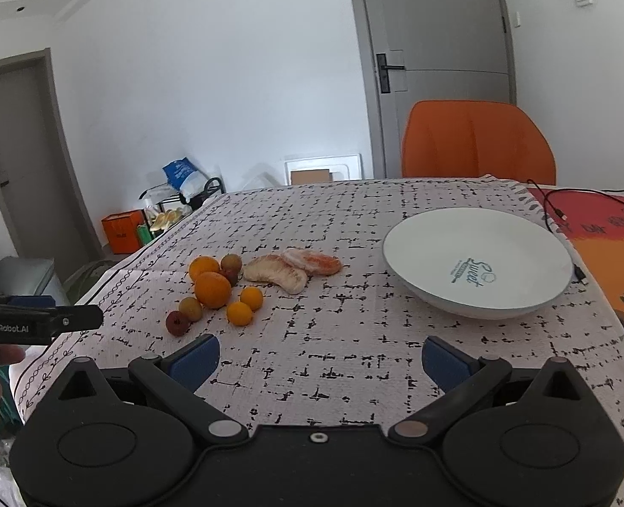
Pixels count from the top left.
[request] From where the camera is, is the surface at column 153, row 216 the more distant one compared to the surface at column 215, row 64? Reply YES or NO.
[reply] YES
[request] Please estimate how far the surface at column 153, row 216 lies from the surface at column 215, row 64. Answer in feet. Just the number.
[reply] 3.8
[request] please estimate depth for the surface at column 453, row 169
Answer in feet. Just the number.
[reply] 2.6
